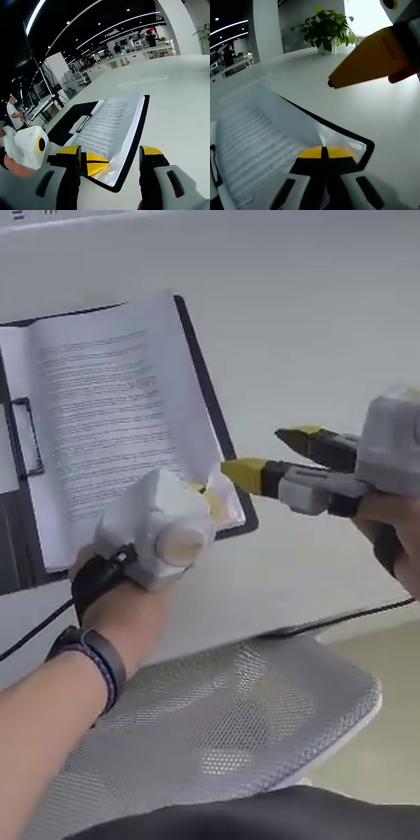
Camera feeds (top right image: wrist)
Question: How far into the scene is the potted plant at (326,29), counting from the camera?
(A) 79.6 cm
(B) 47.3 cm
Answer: (B)

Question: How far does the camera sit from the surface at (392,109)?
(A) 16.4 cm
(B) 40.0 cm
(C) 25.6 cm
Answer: (A)

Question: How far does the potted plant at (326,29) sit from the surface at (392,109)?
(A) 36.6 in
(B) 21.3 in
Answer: (B)

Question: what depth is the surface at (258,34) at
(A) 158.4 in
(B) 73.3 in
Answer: (B)

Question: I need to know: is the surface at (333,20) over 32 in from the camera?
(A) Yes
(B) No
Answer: (B)

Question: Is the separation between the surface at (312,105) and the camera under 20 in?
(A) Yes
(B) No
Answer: (A)

